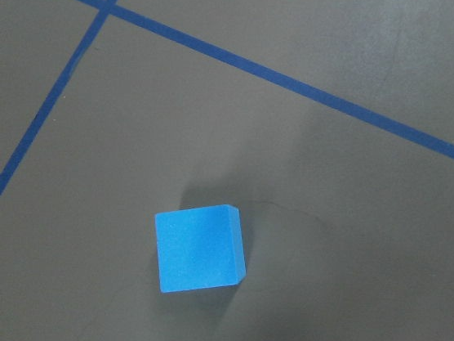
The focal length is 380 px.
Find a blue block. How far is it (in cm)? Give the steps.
Location: (200, 244)
Opposite edges: (195, 209), (203, 287)
Size in the image = √((203 - 195)² + (287 - 209)²) = 78 px
Physical size ≈ 4.7 cm
Distance from the camera = focal length × physical size / size in the image = 380 × 4.7 / 78 = 22.9 cm
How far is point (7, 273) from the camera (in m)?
0.286
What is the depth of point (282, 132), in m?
0.294
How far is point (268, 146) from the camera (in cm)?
29.3
